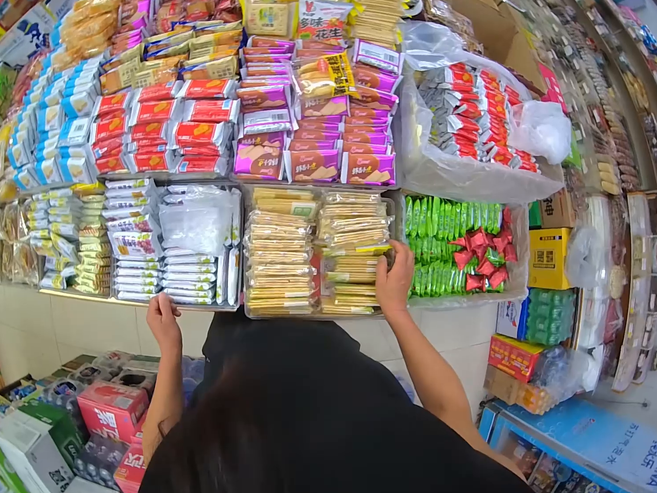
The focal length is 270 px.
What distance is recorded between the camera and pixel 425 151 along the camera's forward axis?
42.4cm

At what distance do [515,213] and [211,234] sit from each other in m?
0.805

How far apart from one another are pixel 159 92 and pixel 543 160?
86.7 centimetres

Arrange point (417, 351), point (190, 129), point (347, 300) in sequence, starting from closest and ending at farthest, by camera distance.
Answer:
1. point (190, 129)
2. point (417, 351)
3. point (347, 300)

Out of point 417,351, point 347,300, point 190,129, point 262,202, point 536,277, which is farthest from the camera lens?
point 536,277

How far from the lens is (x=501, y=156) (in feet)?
1.696

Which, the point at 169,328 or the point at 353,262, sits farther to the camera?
the point at 353,262

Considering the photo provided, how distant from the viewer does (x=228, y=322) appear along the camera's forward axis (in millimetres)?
489

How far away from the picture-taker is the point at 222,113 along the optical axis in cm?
34.8

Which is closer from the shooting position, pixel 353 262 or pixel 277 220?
pixel 277 220

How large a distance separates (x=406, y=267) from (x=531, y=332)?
1.400 metres

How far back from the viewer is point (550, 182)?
49.7 centimetres

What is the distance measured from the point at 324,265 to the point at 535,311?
4.843ft

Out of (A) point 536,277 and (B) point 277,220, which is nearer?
(B) point 277,220

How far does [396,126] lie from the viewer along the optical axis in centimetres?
48.2

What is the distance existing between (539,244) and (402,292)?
4.301ft

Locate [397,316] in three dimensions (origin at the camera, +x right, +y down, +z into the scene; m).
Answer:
(0.125, 0.127, 0.475)

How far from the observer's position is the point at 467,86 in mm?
497

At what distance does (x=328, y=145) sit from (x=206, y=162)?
19.9 centimetres

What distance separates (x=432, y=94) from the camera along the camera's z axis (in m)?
0.559

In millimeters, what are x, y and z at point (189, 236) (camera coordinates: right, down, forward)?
(-252, -20, 447)

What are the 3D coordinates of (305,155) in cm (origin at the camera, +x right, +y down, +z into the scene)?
(-3.6, -14.1, 40.5)

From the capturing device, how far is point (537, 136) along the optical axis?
1.466 feet
